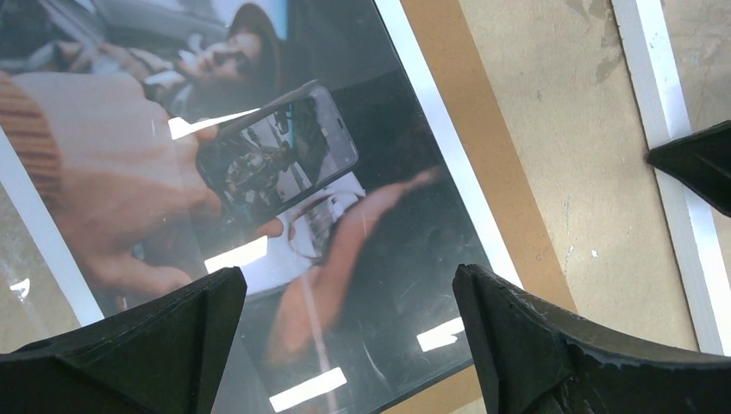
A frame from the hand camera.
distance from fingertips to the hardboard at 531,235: 198 mm
